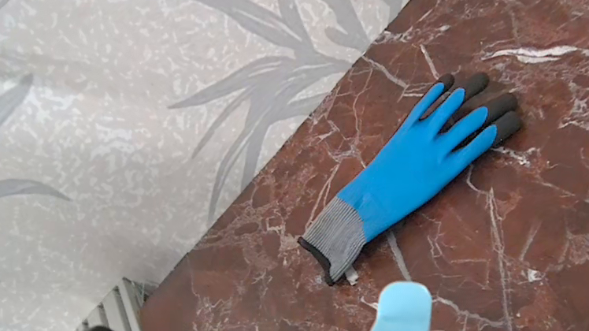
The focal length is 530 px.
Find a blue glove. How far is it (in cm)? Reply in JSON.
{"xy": [413, 160], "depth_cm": 52.2}
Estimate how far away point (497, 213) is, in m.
0.473
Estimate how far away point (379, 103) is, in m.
0.627
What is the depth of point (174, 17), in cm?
62.2
